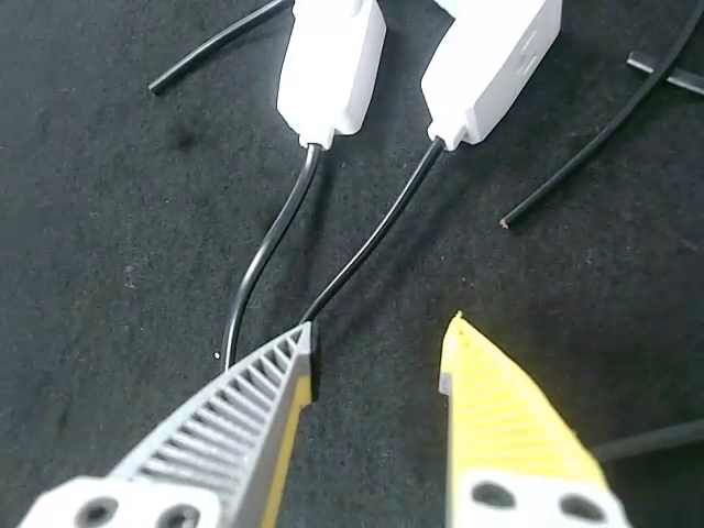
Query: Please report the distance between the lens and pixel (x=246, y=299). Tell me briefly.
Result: The distance from the camera to pixel (x=246, y=299) is 174 millimetres.
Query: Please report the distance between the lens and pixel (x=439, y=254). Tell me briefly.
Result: The distance from the camera to pixel (x=439, y=254) is 161 millimetres.
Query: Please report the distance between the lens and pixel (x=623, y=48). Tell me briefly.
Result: The distance from the camera to pixel (x=623, y=48) is 159 millimetres.
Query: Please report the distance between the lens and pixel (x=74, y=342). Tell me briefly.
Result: The distance from the camera to pixel (x=74, y=342) is 208 millimetres.
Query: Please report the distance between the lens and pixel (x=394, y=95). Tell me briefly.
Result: The distance from the camera to pixel (x=394, y=95) is 184 millimetres.
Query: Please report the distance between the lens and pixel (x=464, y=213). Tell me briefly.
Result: The distance from the camera to pixel (x=464, y=213) is 162 millimetres.
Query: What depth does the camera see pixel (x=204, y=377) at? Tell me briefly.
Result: The distance from the camera to pixel (x=204, y=377) is 181 millimetres.
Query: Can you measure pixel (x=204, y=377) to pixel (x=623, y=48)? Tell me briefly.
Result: Straight-line distance, pixel (x=204, y=377) to pixel (x=623, y=48): 178 millimetres.
